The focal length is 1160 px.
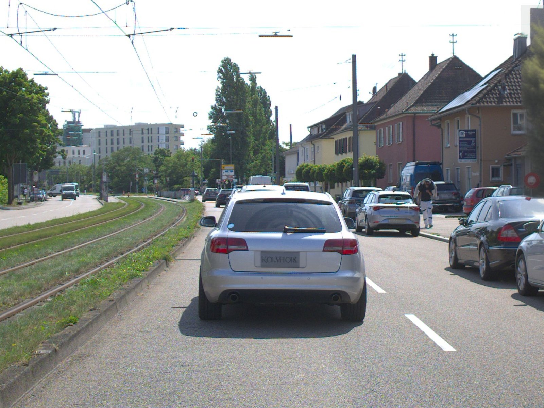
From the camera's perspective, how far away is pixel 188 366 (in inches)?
383

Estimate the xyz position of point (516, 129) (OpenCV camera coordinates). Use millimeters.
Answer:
(12951, -3933, 61522)

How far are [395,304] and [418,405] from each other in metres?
6.98

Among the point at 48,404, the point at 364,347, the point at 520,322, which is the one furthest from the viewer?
the point at 520,322

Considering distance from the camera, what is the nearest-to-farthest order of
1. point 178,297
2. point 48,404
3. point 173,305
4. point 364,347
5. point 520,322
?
point 48,404, point 364,347, point 520,322, point 173,305, point 178,297

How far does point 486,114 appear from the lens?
61846 mm

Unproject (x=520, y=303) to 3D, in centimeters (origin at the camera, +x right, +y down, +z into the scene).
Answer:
(332, 132, 1555)

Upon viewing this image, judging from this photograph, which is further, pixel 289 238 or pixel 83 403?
pixel 289 238

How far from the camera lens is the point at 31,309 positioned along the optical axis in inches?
522

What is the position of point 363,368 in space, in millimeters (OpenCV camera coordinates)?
(771, 1371, 9761)

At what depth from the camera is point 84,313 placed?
1192 centimetres

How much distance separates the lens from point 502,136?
61554 mm

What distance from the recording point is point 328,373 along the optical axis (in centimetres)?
944

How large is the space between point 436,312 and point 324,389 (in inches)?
227

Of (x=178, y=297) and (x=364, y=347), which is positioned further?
(x=178, y=297)

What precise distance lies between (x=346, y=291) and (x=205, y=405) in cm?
390

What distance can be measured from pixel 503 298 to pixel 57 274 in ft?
22.4

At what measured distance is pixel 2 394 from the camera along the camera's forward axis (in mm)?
7658

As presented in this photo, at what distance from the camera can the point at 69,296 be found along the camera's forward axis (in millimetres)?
14211

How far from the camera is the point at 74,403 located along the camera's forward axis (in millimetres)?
8029

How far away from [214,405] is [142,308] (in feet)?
20.4

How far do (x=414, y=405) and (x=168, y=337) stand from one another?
4087mm

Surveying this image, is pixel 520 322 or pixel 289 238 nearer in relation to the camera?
pixel 289 238
